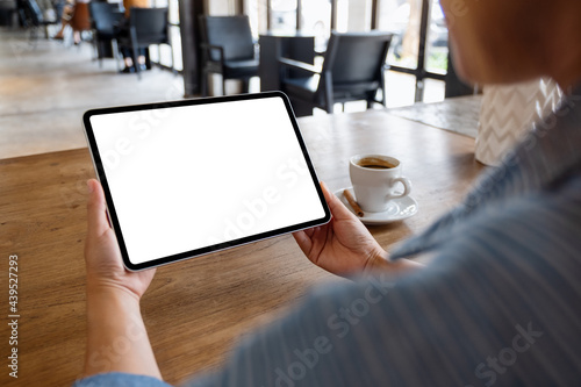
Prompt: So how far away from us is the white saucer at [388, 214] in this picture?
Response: ~116.1 centimeters

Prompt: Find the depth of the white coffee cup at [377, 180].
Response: ~114.3 centimeters

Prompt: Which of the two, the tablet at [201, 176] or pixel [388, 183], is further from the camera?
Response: Pixel [388, 183]

